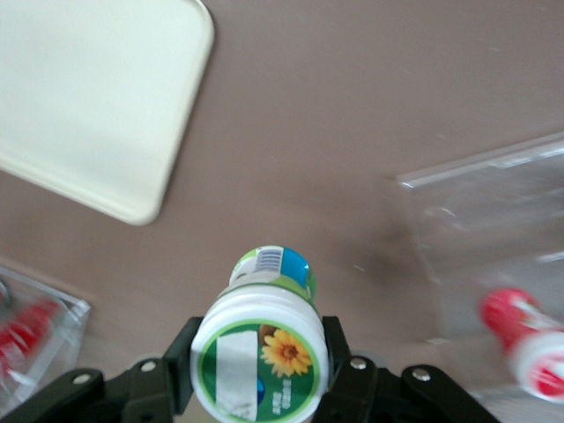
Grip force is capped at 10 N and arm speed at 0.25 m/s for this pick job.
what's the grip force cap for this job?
10 N
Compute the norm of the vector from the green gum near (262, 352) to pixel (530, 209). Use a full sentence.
The Euclidean distance from the green gum near (262, 352) to pixel (530, 209) measures 395 mm.
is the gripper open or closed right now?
It is closed around a container.
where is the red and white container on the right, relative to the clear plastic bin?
in the clear bin
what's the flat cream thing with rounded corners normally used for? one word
Serving
